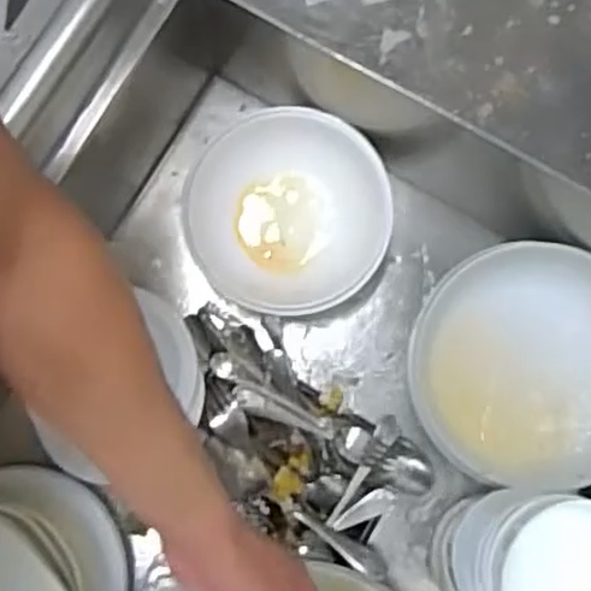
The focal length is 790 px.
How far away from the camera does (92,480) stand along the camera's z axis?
721 millimetres

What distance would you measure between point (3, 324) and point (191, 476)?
14.5cm

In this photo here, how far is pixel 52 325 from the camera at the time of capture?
0.409 metres

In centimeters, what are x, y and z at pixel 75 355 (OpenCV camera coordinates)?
(-11.7, 3.0, 42.4)

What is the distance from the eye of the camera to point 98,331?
0.421 meters

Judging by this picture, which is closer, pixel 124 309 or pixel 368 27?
pixel 124 309

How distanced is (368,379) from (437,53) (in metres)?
0.320

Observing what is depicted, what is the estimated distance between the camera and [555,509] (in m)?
0.555

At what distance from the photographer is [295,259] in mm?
779

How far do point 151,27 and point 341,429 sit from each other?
15.60 inches

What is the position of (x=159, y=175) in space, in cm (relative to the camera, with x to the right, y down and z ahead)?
(-13.5, -12.1, 77.5)

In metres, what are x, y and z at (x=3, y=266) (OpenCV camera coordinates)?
(-0.139, -0.015, 0.375)

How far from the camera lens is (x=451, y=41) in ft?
1.908

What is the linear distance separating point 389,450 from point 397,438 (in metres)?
0.013

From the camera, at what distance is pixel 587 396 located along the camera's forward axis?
2.331 feet

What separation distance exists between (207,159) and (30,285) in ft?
1.227

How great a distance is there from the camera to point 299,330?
781 mm

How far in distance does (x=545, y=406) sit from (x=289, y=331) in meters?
0.245

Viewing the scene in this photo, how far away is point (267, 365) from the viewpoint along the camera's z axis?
2.443 ft
